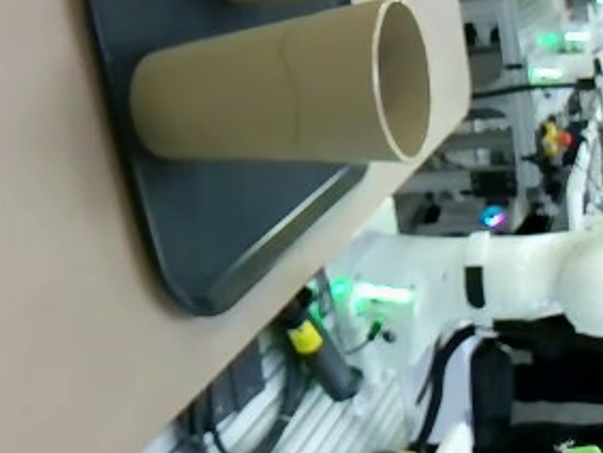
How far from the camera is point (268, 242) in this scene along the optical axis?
0.572 m

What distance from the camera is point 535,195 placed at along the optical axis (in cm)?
268.7

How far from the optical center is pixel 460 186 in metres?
2.583

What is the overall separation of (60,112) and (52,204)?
48 mm

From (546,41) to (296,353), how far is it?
191.3 cm

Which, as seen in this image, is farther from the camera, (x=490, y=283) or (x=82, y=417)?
(x=490, y=283)

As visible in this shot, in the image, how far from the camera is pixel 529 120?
223.1cm

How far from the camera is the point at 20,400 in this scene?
0.364m

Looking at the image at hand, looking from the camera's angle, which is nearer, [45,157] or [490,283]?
[45,157]

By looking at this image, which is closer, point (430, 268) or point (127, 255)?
point (127, 255)

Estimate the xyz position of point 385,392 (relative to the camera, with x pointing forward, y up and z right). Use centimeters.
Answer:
(116.2, -25.2, 12.8)

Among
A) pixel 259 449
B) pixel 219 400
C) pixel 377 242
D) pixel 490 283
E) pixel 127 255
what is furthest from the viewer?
pixel 377 242

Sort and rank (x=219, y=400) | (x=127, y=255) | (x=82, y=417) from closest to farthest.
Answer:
(x=82, y=417) → (x=127, y=255) → (x=219, y=400)

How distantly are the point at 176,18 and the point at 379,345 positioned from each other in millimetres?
663

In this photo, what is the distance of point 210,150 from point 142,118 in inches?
1.76

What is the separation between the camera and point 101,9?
413 millimetres

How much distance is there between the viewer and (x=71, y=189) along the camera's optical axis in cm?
39.9

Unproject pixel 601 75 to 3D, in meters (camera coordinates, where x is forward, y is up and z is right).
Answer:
(2.330, 0.475, 0.960)

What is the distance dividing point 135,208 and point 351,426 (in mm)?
692

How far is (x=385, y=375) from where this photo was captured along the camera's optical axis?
1109 mm

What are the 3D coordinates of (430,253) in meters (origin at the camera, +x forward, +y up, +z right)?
(1.005, -0.035, 0.168)

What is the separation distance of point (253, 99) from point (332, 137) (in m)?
0.046

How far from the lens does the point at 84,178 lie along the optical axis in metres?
0.407
